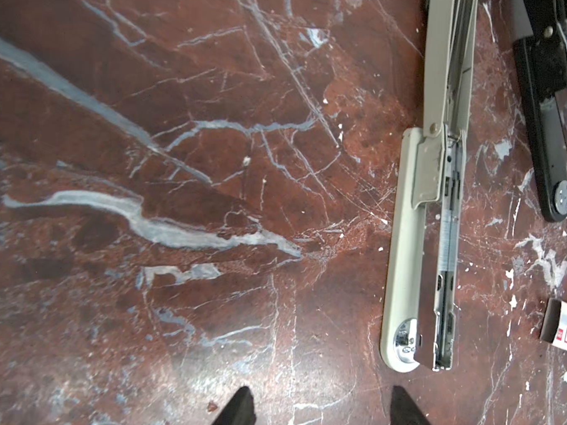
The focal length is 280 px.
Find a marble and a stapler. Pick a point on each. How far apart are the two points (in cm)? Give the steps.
Marble: at (156, 245), depth ~ 13.3 cm
Stapler: at (418, 328), depth ~ 17.8 cm
Gap in the image plane ~ 14.8 cm
Depth gap = 17.8 - 13.3 = 4.5 cm
Distance = sqrt(gap in the image plane**2 + depth gap**2) = sqrt(14.8**2 + 4.5**2) = 15.5 cm
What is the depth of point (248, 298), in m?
0.153
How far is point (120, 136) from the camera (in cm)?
12.5
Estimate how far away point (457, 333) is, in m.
0.221
